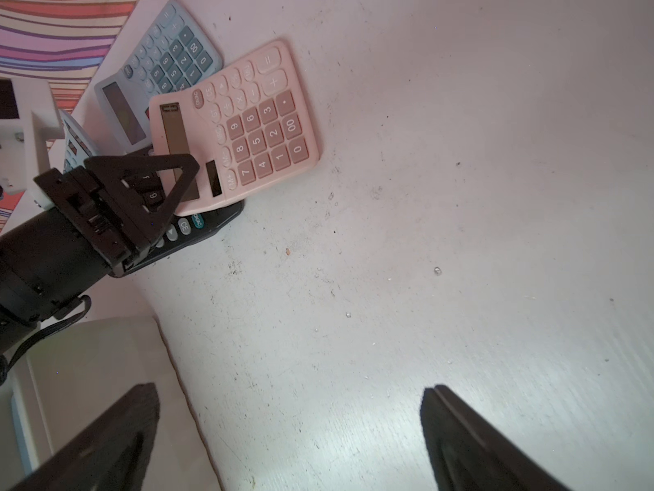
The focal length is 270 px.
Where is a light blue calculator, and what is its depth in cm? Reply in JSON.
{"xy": [175, 58], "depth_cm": 31.5}
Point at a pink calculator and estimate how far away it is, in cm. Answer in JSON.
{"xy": [238, 121], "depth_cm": 26.7}
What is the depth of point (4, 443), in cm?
32.9
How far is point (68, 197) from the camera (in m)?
0.180
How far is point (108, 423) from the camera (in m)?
0.078
